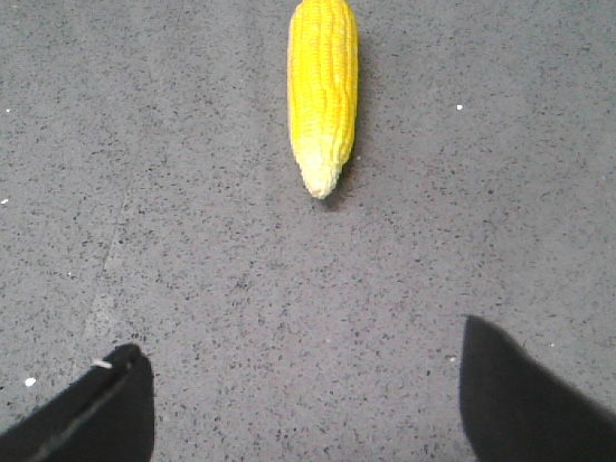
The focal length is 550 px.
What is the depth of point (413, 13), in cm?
47.3
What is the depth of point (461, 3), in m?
0.479
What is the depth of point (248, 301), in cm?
31.2
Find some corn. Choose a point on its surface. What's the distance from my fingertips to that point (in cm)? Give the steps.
Where the fingertips would meet: at (313, 379), depth: about 11.7 cm
Corn: at (323, 31), depth: about 38.4 cm
Ahead = object depth - fingertip depth = 38.4 - 11.7 = 26.7 cm
Right of the fingertips: about 1.4 cm
Down from the fingertips: about -16.9 cm
Straight-line distance = sqrt(ahead^2 + right^2 + down^2) = sqrt(26.7^2 + 1.4^2 + (-16.9)^2) = 31.6 cm
